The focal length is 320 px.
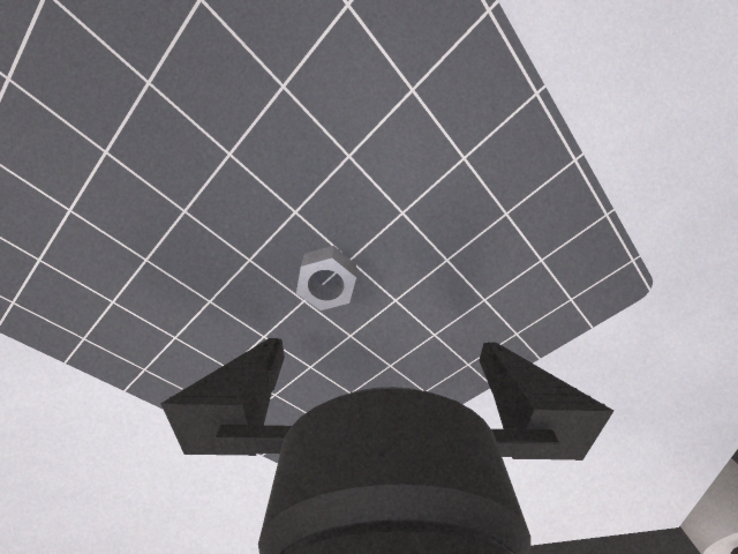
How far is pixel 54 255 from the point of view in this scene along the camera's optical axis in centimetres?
14.9

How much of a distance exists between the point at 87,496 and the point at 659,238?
435mm

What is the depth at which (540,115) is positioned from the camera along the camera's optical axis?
5.04 inches

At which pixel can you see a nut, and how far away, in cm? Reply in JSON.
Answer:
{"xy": [322, 291], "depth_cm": 15.8}

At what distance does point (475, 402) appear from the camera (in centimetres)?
21.9

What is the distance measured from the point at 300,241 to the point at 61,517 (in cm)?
34.3

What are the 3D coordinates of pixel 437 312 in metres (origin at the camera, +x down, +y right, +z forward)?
(0.019, 0.038, 0.176)

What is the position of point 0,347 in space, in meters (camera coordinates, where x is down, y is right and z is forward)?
(0.040, -0.205, 0.177)

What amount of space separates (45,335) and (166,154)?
0.131 meters

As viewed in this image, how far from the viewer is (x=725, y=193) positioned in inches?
5.89

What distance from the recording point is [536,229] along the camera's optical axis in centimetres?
15.3

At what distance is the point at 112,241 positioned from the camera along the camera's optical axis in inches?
5.79

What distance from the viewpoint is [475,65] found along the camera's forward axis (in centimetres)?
11.8

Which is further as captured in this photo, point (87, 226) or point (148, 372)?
point (148, 372)

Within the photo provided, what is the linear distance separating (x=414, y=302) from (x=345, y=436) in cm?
9.6

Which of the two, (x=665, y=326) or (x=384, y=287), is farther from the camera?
(x=665, y=326)

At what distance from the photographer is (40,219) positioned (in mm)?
141

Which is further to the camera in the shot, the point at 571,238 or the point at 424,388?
the point at 424,388
